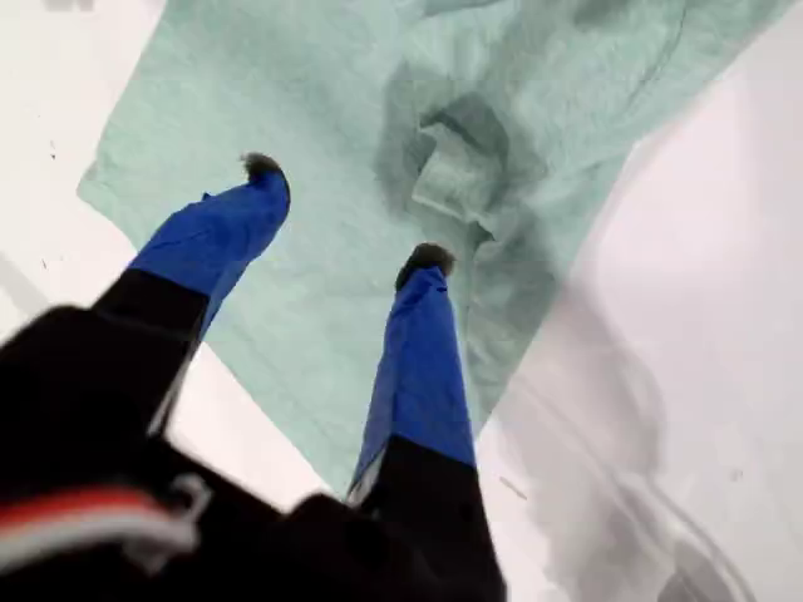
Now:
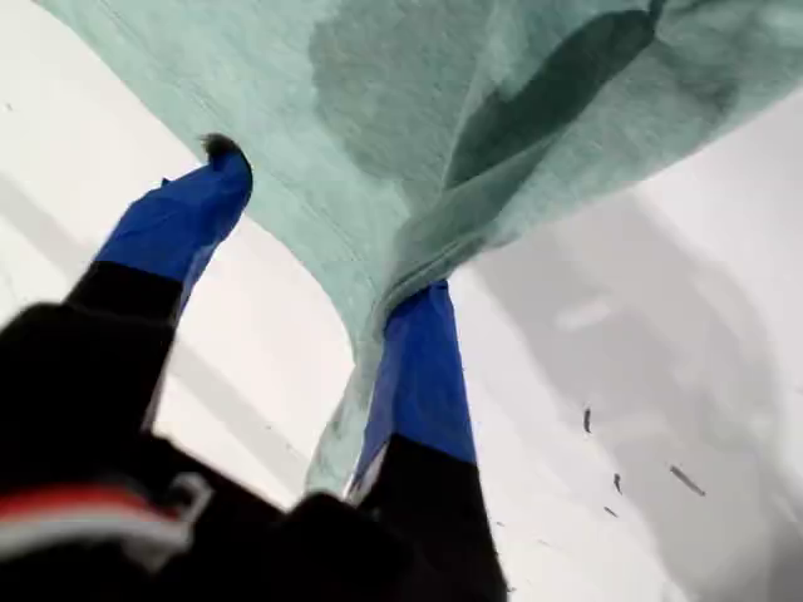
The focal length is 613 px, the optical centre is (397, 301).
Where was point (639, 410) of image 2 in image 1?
[477, 424]
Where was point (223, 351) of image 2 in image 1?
[188, 420]
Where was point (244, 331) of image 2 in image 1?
[203, 400]
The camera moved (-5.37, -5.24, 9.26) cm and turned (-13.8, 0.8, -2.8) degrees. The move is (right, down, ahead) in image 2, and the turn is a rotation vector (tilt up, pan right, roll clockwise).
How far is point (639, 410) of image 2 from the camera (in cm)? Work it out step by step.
Same point in image 1: (477, 424)
Lens distortion: small
Corrected for the turn = (477, 424) rotated by (13.8, -0.8, 2.8) degrees = (464, 278)
Disparity in x = 464 - 639 = -175 px
Pixels from centre = 464 - 397 = 67 px
Depth = (focal length * move right - pixels from centre * move ahead) / disparity = (613 * (-5.37) - 67 * 9.26) / (-175) = (-3291.81 - 620.42) / (-175) = -3912.23 / (-175) = 22.4 cm
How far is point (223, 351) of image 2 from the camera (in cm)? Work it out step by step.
Same point in image 1: (188, 420)
Lens distortion: small
Corrected for the turn = (188, 420) rotated by (13.8, -0.8, 2.8) degrees = (180, 261)
Disparity in y = 261 - 351 = -90 px
Pixels from centre = 261 - 301 = -40 px
Depth = (focal length * move down - pixels from centre * move ahead) / disparity = (613 * (-5.24) - (-40) * 9.26) / (-90) = (-3212.12 - (-370.4)) / (-90) = -2841.72 / (-90) = 31.6 cm
